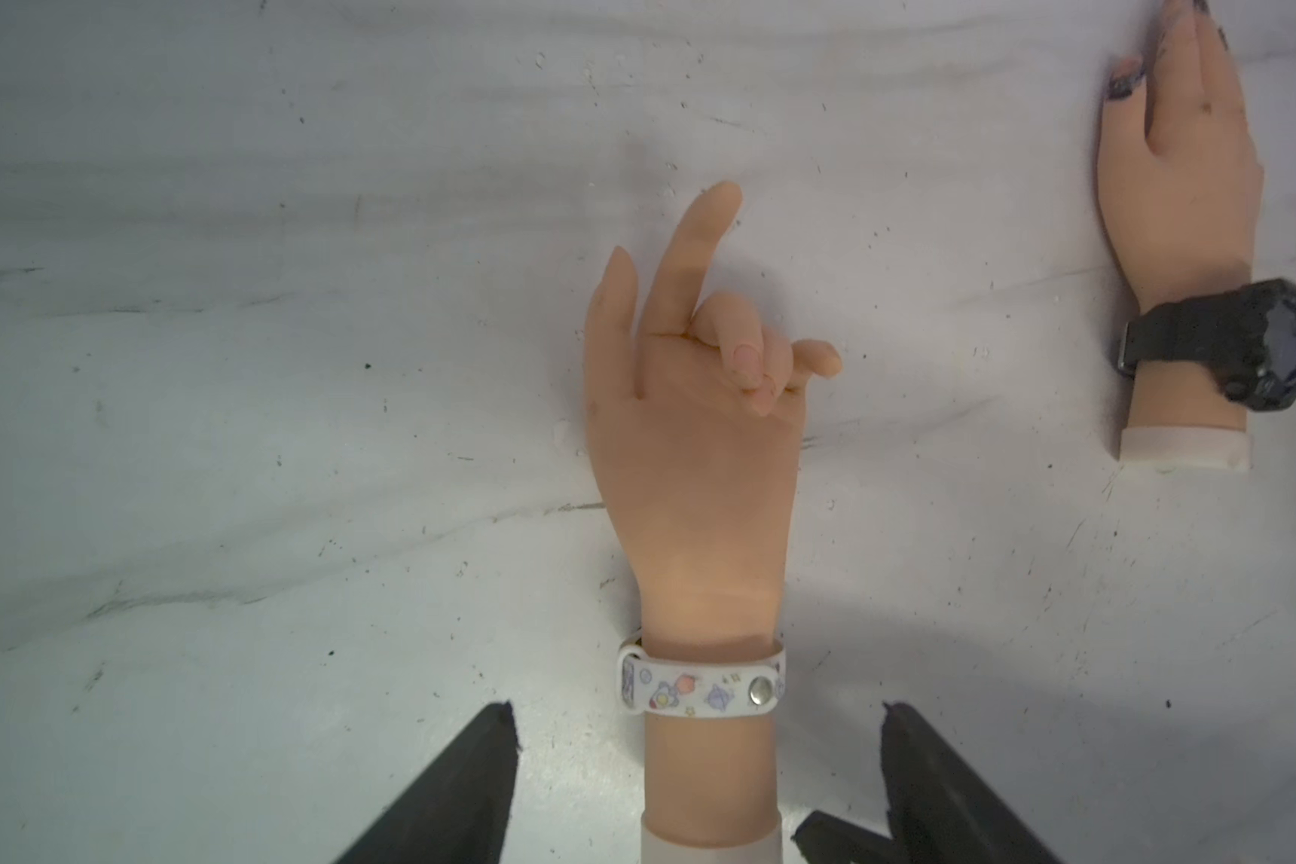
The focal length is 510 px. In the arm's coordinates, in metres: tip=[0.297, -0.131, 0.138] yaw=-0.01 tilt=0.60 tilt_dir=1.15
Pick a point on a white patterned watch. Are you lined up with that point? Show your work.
White patterned watch: pixel (663, 688)
Spot straight below the gripper: (638, 615)
Error right in the image ≈ 0.005 m
Error up in the image ≈ -0.019 m
Image right, in the arm's axes = (cos(yaw), sin(yaw)) = (cos(-0.01), sin(-0.01)) = (1.000, -0.010)
Image up, in the arm's axes = (-sin(yaw), cos(yaw)) = (0.010, 1.000)
Move = error right × image right + error up × image up = 0.005 × (1.000, -0.010) + (-0.019) × (0.010, 1.000) = (0.005, -0.019) m
New position = tip + move = (0.297, -0.131) + (0.005, -0.019) = (0.302, -0.150) m
Length of the move = √(0.005² + (-0.019)²) = 0.01965 m
Lined up (within 0.02 m)? 0.01965 < 0.02, so yes
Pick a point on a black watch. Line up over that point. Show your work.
Black watch: pixel (1251, 331)
Spot straight below the gripper: (638, 615)
Error right in the image ≈ 0.260 m
Error up in the image ≈ 0.103 m
Image right, in the arm's axes = (cos(yaw), sin(yaw)) = (cos(-0.01), sin(-0.01)) = (1.000, -0.010)
Image up, in the arm's axes = (-sin(yaw), cos(yaw)) = (0.010, 1.000)
Move = error right × image right + error up × image up = 0.260 × (1.000, -0.010) + 0.103 × (0.010, 1.000) = (0.261, 0.100) m
New position = tip + move = (0.297, -0.131) + (0.261, 0.100) = (0.558, -0.031) m
Length of the move = √(0.261² + 0.100²) = 0.280 m
Lined up before moving (within 0.02 m)? 0.280 ≥ 0.02, so no
